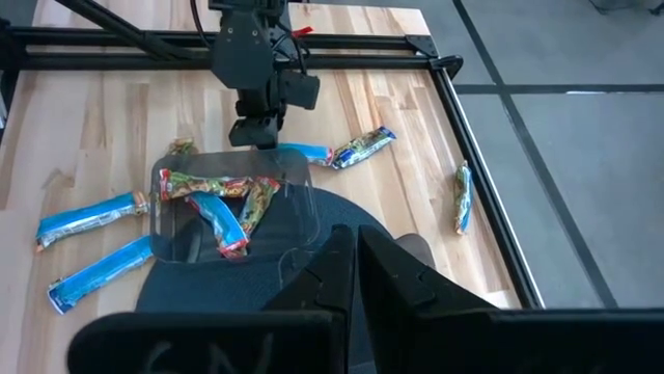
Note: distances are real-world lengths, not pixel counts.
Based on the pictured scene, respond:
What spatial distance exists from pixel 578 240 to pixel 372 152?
1591 mm

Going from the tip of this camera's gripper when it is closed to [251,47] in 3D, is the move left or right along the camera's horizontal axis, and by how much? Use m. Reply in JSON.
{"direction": "left", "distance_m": 0.090}

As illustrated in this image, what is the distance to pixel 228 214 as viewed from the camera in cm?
44.2

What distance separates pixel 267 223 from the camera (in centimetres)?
49.1

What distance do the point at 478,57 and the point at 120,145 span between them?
216.1cm

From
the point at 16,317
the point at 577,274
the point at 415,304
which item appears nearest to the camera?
the point at 415,304

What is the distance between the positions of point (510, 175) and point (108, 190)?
1.78m

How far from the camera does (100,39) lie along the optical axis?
0.56m

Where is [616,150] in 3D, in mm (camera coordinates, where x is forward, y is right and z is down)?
(1979, 1692, -204)

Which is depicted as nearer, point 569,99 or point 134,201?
point 134,201

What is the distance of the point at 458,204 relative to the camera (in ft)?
1.82

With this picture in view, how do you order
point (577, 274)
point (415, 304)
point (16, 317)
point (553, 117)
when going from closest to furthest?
point (415, 304), point (16, 317), point (577, 274), point (553, 117)

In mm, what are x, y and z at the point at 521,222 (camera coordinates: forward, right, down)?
(1621, 920, 183)

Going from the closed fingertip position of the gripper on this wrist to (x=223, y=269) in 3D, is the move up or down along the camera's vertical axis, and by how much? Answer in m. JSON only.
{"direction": "down", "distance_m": 0.095}

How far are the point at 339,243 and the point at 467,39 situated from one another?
2.45 meters

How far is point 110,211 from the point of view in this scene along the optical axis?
1.443 ft

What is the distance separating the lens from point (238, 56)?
0.34m

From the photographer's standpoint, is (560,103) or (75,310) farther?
(560,103)

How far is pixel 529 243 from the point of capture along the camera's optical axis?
1576mm

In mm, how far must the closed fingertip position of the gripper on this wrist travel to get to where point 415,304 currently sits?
49

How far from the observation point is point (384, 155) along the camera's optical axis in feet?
1.93

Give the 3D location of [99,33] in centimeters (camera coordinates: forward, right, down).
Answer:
(56.4, -38.9, -25.4)

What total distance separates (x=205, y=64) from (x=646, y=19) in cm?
371.1

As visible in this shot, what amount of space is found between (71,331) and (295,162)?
33.7cm

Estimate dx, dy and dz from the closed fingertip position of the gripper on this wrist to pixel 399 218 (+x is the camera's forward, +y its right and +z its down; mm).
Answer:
(432, 100, 35)

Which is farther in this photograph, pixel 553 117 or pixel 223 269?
pixel 553 117

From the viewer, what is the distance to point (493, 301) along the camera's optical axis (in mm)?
508
